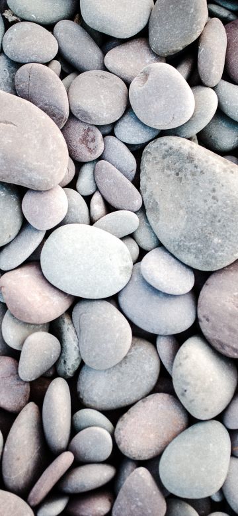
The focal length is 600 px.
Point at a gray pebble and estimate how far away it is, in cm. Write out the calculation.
Position in the image: (121, 379)
Edge pixels: (82, 401), (158, 357)
Apparent span = √((158 − 82)² + (401 − 357)²) = 88 px
Physical span ≈ 5.7 cm
Depth = focal length × physical span / apparent span = 600 × 5.7 / 88 = 38.9 cm
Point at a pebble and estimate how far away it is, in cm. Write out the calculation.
Position in the image: (83, 261)
Edge pixels: (42, 249), (131, 273)
Apparent span = √((131 − 42)² + (273 − 249)²) = 92 px
Physical span ≈ 6.0 cm
Depth = focal length × physical span / apparent span = 600 × 6.0 / 92 = 39.1 cm
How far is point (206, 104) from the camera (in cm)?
39.5
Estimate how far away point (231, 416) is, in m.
0.375
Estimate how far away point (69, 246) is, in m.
0.387
